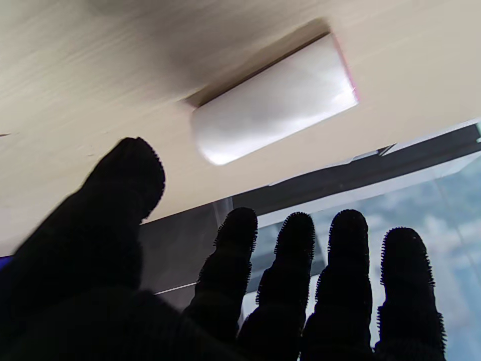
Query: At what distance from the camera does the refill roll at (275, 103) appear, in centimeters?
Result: 16.1 cm
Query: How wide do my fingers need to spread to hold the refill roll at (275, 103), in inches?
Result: 1.6 in
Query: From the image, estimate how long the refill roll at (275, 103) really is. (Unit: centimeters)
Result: 10.1 cm
